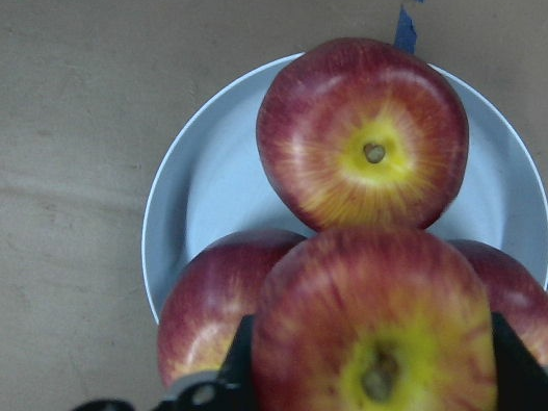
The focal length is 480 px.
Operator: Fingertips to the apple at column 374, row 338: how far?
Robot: 53 millimetres
